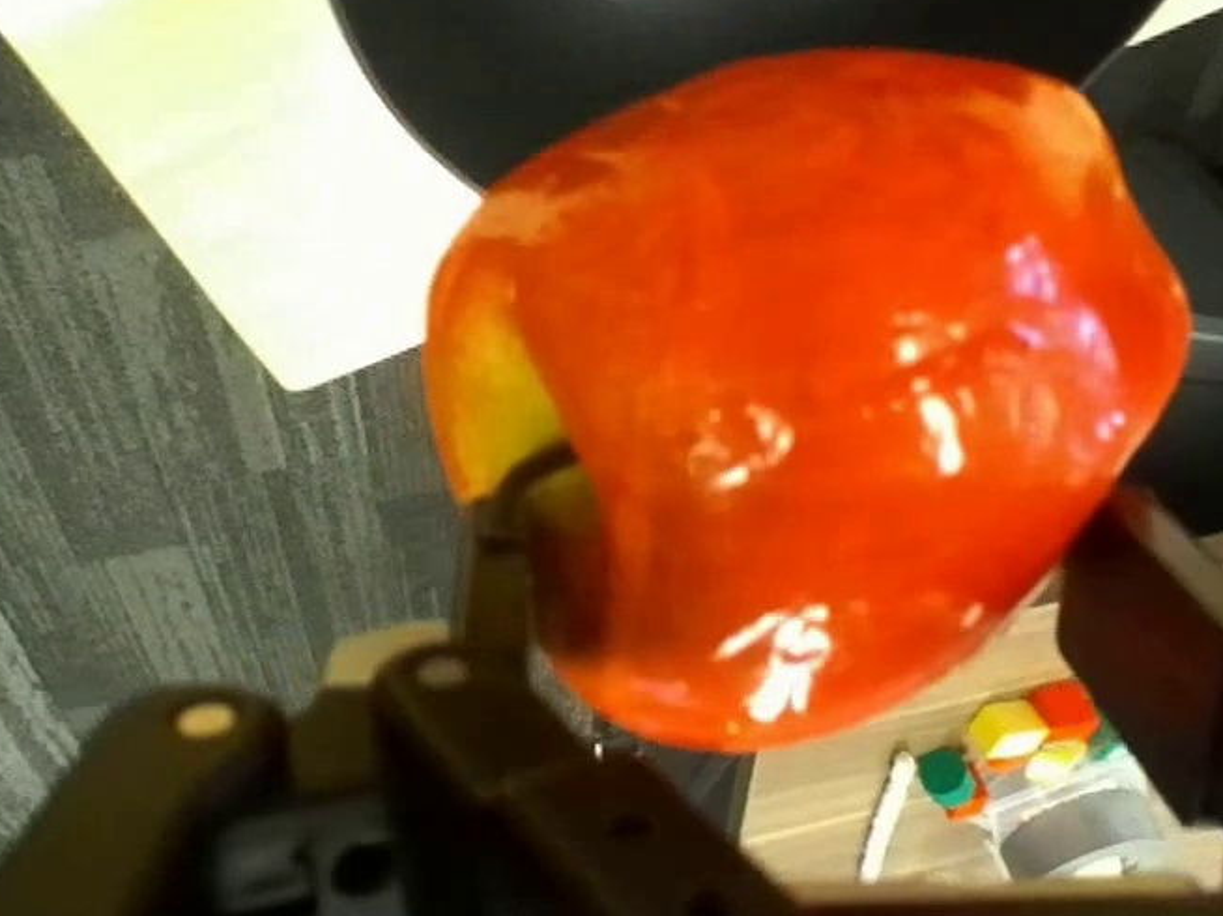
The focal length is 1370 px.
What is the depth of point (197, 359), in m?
1.360
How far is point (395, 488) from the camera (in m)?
1.542
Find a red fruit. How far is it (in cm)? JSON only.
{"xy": [825, 387], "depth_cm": 12.6}
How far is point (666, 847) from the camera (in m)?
0.088
